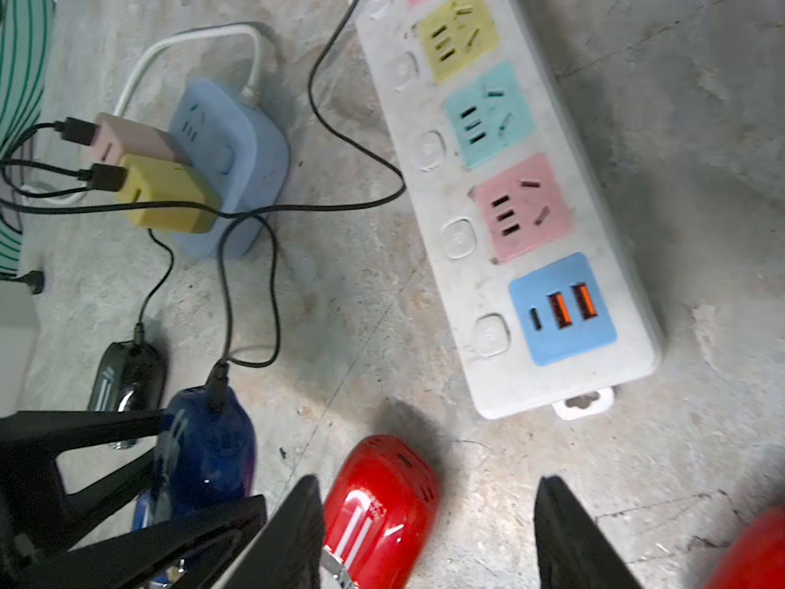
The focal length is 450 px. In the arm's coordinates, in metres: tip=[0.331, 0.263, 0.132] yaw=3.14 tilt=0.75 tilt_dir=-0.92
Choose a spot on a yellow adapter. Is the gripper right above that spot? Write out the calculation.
Yellow adapter: at (158, 179)
Going straight down, the gripper lands at: (545, 409)
Error right in the image ≈ -0.211 m
Error up in the image ≈ 0.103 m
Image right, in the arm's axes = (cos(yaw), sin(yaw)) = (cos(3.14), sin(3.14)) = (-1.000, 0.002)
Image up, in the arm's axes = (-sin(yaw), cos(yaw)) = (-0.002, -1.000)
Move = error right × image right + error up × image up = -0.211 × (-1.000, 0.002) + 0.103 × (-0.002, -1.000) = (0.211, -0.103) m
Target = tip + move = (0.331, 0.263) + (0.211, -0.103) = (0.542, 0.160) m
Distance to move = √(0.211² + (-0.103)²) = 0.235 m
Lined up (within 0.02 m)? 0.235 ≥ 0.02, so no
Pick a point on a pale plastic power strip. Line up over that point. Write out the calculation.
Pale plastic power strip: at (479, 260)
Going straight down, the gripper lands at: (545, 409)
Error right in the image ≈ -0.026 m
Error up in the image ≈ 0.056 m
Image right, in the arm's axes = (cos(yaw), sin(yaw)) = (cos(3.14), sin(3.14)) = (-1.000, 0.002)
Image up, in the arm's axes = (-sin(yaw), cos(yaw)) = (-0.002, -1.000)
Move = error right × image right + error up × image up = -0.026 × (-1.000, 0.002) + 0.056 × (-0.002, -1.000) = (0.026, -0.056) m
Target = tip + move = (0.331, 0.263) + (0.026, -0.056) = (0.357, 0.207) m
Distance to move = √(0.026² + (-0.056)²) = 0.062 m
Lined up to begin with (within 0.02 m)? 0.062 ≥ 0.02, so no
